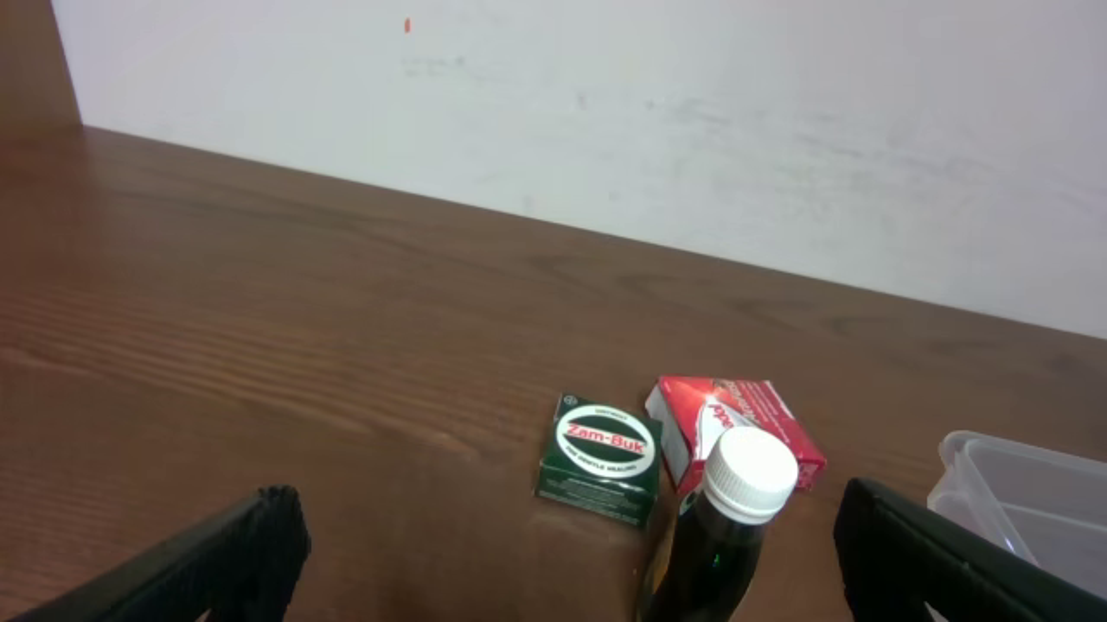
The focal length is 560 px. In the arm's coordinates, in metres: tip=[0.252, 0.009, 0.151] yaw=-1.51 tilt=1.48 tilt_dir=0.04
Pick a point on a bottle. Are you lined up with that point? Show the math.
Bottle: at (701, 569)
Where the gripper would land if lowered vertically: below the image
Gap right in the image ≈ 0.074 m
Gap up in the image ≈ 0.061 m
Image right, in the arm's axes = (cos(yaw), sin(yaw)) = (cos(-1.51), sin(-1.51)) = (0.061, -0.998)
Image up, in the arm's axes = (-sin(yaw), cos(yaw)) = (0.998, 0.061)
Move = gap right · image right + gap up · image up = 0.074 · (0.061, -0.998) + 0.061 · (0.998, 0.061) = (0.065, -0.070) m
Goal = tip + move = (0.252, 0.009) + (0.065, -0.070) = (0.317, -0.061) m
Distance to move = √(0.065² + (-0.070)²) = 0.096 m
Lined up (within 0.02 m)? 0.096 ≥ 0.02, so no
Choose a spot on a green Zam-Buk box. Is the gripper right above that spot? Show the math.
Green Zam-Buk box: at (601, 458)
Where the gripper would land if lowered vertically: below the image
Gap right in the image ≈ 0.052 m
Gap up in the image ≈ 0.149 m
Image right, in the arm's axes = (cos(yaw), sin(yaw)) = (cos(-1.51), sin(-1.51)) = (0.061, -0.998)
Image up, in the arm's axes = (-sin(yaw), cos(yaw)) = (0.998, 0.061)
Move = gap right · image right + gap up · image up = 0.052 · (0.061, -0.998) + 0.149 · (0.998, 0.061) = (0.152, -0.043) m
Goal = tip + move = (0.252, 0.009) + (0.152, -0.043) = (0.404, -0.034) m
Distance to move = √(0.152² + (-0.043)²) = 0.158 m
Lined up (within 0.02 m)? 0.158 ≥ 0.02, so no
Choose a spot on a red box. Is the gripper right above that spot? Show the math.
Red box: at (697, 405)
Where the gripper would land if lowered vertically: below the image
Gap right in the image ≈ 0.112 m
Gap up in the image ≈ 0.193 m
Image right, in the arm's axes = (cos(yaw), sin(yaw)) = (cos(-1.51), sin(-1.51)) = (0.061, -0.998)
Image up, in the arm's axes = (-sin(yaw), cos(yaw)) = (0.998, 0.061)
Move = gap right · image right + gap up · image up = 0.112 · (0.061, -0.998) + 0.193 · (0.998, 0.061) = (0.199, -0.100) m
Goal = tip + move = (0.252, 0.009) + (0.199, -0.100) = (0.451, -0.091) m
Distance to move = √(0.199² + (-0.100)²) = 0.223 m
Lined up (within 0.02 m)? 0.223 ≥ 0.02, so no
